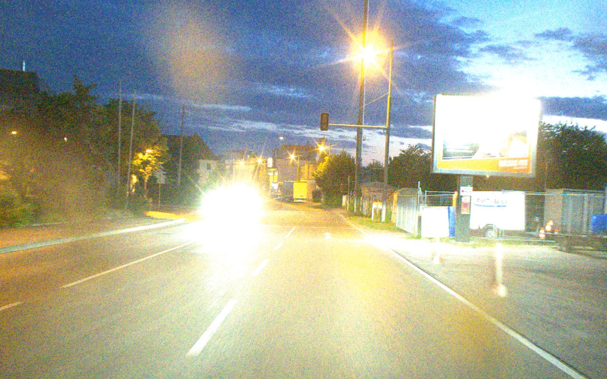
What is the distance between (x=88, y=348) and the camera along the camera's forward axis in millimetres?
6083

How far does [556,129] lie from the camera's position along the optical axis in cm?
4299

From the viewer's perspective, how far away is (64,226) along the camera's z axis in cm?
2331

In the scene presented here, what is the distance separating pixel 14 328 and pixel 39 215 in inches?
689

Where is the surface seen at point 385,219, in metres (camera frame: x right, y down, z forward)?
(5.15, 1.80, 37.05)

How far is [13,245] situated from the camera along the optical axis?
15.7 meters

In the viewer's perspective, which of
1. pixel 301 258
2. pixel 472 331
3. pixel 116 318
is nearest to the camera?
pixel 472 331

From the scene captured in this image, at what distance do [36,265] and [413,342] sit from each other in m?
9.59

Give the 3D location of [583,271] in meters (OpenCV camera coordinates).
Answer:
(7.01, 1.95, 14.64)

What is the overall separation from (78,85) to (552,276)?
22.7 meters

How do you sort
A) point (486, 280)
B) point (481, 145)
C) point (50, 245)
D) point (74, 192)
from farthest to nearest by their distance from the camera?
point (74, 192)
point (481, 145)
point (50, 245)
point (486, 280)

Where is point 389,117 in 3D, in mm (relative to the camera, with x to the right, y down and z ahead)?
(5360, -4276, 37100)

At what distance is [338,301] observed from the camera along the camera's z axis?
894 centimetres

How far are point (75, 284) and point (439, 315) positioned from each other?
6.23 m

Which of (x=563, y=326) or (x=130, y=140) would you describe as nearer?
(x=563, y=326)

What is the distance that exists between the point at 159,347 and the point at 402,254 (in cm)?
1271

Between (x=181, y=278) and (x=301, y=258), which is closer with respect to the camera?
(x=181, y=278)

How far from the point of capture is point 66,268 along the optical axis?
12.6 meters

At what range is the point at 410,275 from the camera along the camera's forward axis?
12525 mm

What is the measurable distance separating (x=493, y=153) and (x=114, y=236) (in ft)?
48.1

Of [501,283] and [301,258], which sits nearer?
[501,283]

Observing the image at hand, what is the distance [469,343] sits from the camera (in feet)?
21.7

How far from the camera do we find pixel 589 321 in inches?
318
